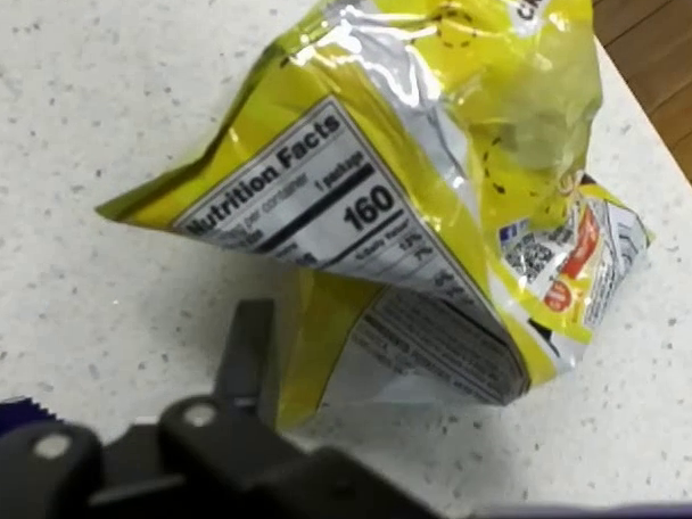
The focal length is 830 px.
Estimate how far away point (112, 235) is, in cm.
24.3
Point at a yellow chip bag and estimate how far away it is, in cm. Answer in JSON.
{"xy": [404, 153], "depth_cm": 17.2}
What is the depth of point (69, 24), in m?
0.241
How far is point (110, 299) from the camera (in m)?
0.242
